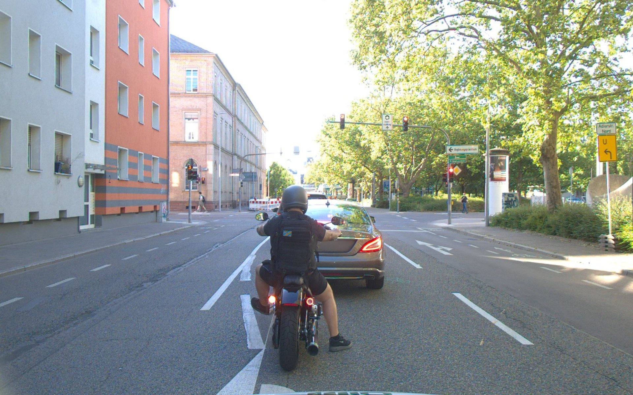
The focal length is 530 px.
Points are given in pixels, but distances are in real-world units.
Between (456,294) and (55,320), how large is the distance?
5.76m

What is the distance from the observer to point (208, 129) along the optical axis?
4812 centimetres

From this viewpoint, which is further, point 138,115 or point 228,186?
point 228,186

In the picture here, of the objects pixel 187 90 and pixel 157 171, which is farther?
pixel 187 90

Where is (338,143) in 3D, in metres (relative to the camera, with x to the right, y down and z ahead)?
(2.37, -7.00, 77.22)

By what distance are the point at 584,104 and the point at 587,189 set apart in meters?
4.16

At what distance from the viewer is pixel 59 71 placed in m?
18.5

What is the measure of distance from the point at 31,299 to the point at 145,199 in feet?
63.3

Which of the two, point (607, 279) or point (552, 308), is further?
point (607, 279)

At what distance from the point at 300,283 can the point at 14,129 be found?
44.8ft

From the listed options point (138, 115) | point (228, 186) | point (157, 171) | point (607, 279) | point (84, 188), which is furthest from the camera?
point (228, 186)

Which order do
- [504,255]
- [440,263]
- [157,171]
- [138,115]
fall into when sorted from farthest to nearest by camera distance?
[157,171] > [138,115] > [504,255] > [440,263]

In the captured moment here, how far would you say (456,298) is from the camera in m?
8.17

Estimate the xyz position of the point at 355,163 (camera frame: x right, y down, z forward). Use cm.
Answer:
(464, -396, 7254)

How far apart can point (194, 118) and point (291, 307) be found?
1807 inches

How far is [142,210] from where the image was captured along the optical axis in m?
26.6

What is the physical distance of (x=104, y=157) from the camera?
2172 cm

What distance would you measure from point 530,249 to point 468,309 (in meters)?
10.4

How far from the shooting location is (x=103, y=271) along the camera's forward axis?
11244 millimetres

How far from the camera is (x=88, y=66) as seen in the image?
2015cm

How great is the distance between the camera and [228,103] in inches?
2242

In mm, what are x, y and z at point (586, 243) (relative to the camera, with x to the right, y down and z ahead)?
(8356, 1484, 16791)

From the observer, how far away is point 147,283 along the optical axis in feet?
31.7
